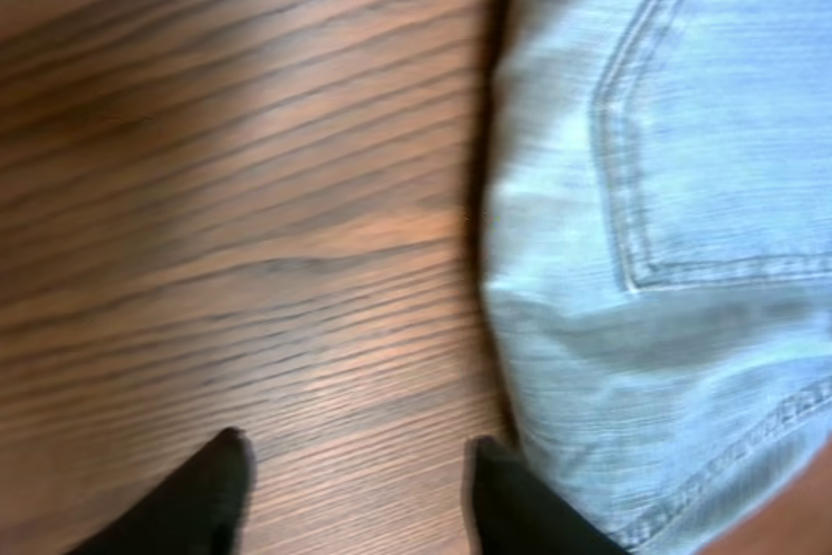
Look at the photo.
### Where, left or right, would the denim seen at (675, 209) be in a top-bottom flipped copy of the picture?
right

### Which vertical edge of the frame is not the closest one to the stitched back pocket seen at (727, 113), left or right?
left

